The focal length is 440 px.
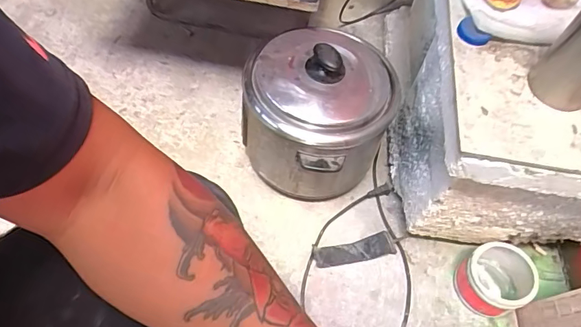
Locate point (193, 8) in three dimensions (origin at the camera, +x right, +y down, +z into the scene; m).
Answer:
(-0.233, -0.372, 1.052)

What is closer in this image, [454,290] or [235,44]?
[454,290]

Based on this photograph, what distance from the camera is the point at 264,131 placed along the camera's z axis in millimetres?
681

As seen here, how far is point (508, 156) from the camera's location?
0.495 meters

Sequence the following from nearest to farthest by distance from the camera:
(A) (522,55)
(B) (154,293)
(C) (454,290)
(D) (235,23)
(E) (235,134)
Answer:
(B) (154,293) < (A) (522,55) < (C) (454,290) < (E) (235,134) < (D) (235,23)

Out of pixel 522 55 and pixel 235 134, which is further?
pixel 235 134

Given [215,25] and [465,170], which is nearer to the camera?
[465,170]

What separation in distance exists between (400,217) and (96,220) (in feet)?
2.129

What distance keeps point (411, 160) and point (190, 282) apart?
59.0 centimetres

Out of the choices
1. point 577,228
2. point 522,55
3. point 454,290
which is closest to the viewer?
point 522,55

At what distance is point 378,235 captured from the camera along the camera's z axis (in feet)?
2.533

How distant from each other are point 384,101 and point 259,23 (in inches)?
16.43

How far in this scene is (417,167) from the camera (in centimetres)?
73.8

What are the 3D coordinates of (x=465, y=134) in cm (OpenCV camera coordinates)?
(20.3, -3.3, 50.8)

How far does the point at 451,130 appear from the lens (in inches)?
21.63

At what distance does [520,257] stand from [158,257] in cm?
66.9

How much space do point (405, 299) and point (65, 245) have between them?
0.604 metres

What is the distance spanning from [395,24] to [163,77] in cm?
54.4

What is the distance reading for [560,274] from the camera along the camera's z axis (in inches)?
30.45

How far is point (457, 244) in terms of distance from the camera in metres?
0.788

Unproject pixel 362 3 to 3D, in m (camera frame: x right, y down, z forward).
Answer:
(0.190, -0.420, 1.148)

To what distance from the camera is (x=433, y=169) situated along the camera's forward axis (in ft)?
2.172

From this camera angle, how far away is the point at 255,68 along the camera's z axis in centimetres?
69.1
